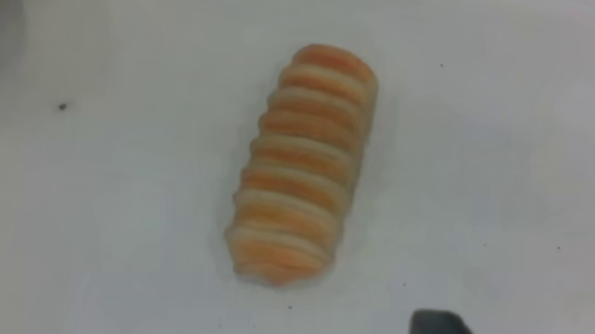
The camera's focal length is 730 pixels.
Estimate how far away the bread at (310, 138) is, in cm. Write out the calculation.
Physical size ~ 14.3 cm
Edges: (268, 282), (338, 48)
Size in the image = sqrt((338 - 268)**2 + (282 - 48)**2) = 244 px
Distance = focal length * physical size / size in the image = 730 * 14.3 / 244 = 42.8 cm
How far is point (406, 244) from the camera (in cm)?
42.1
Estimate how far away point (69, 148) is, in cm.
44.8
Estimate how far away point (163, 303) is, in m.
0.411
